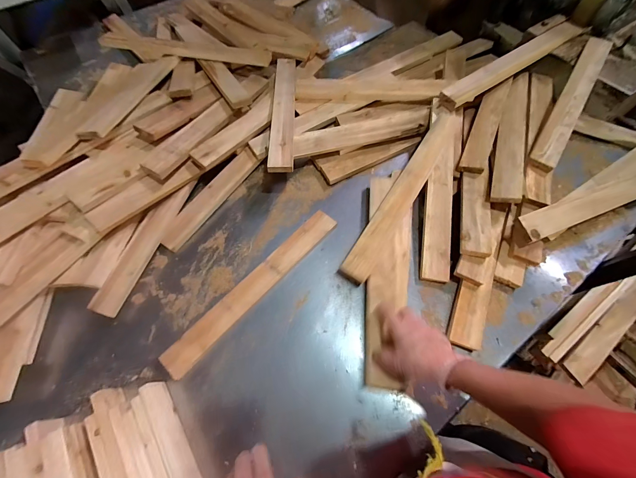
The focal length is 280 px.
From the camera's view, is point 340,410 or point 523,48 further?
point 523,48

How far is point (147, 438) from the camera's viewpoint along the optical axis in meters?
0.47

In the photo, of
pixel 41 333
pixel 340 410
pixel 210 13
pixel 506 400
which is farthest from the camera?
pixel 210 13

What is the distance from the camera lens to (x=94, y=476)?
0.46 m

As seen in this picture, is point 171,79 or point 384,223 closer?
point 384,223

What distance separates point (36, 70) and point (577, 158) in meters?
1.87

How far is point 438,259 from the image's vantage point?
25.40 inches

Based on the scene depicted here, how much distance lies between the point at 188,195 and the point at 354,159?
46.3 centimetres

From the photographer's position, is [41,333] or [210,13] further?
[210,13]

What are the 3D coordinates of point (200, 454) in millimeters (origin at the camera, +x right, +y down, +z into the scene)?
(-218, 400, 520)

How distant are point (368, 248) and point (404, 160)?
0.34 metres

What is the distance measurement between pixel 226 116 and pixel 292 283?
52.6 cm

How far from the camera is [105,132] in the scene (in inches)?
26.69

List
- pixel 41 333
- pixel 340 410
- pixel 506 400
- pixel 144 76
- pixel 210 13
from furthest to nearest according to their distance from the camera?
pixel 210 13 → pixel 144 76 → pixel 41 333 → pixel 340 410 → pixel 506 400

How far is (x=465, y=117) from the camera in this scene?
2.722 feet

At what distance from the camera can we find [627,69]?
836 millimetres

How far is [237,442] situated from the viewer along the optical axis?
51.5 cm

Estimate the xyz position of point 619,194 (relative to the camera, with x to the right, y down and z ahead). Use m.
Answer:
(0.770, -0.112, 0.713)

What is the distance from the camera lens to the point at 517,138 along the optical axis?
74.6 cm

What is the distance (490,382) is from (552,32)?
44.08 inches

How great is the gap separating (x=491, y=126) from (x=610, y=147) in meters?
0.43

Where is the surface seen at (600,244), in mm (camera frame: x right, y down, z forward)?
(715, 15, 707)

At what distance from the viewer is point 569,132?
73.6 centimetres
